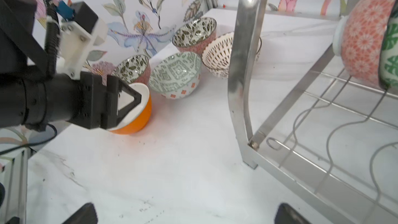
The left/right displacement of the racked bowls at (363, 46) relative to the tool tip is 7.6 in right.
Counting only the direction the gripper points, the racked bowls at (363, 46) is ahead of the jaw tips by 5.4 in.
